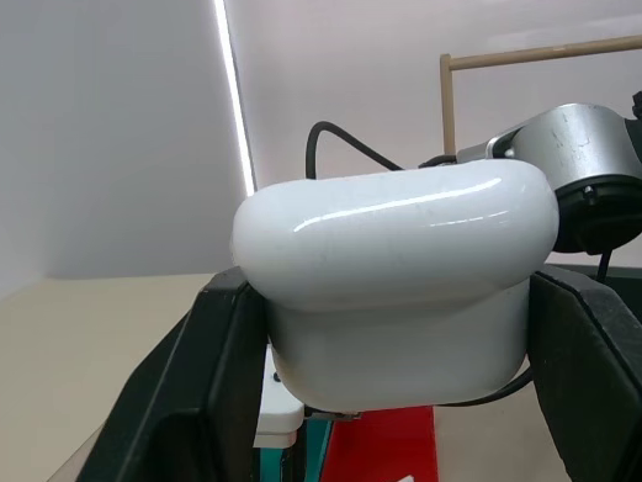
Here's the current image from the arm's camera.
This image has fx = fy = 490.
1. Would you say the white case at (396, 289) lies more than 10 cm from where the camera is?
Nope.
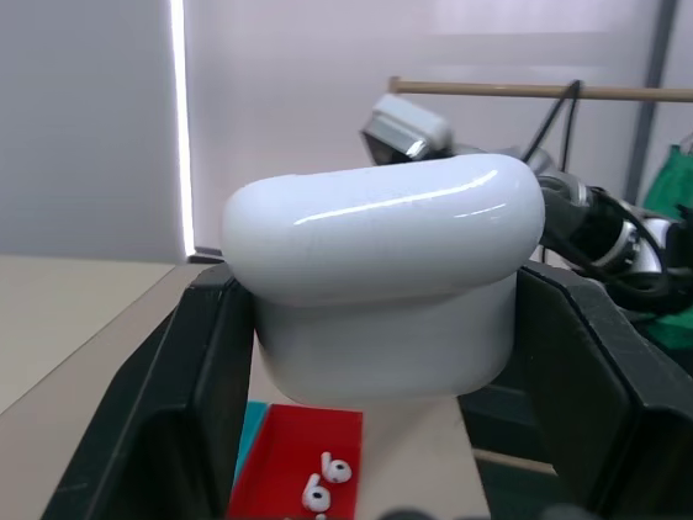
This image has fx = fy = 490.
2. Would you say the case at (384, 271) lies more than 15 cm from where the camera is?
Nope.
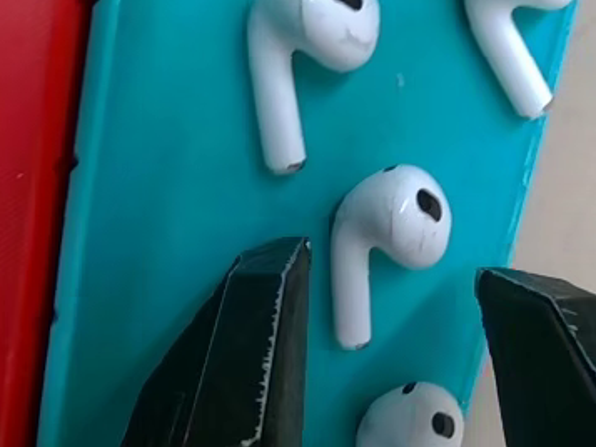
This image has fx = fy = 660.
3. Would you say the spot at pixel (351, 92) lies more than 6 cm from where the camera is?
Yep.
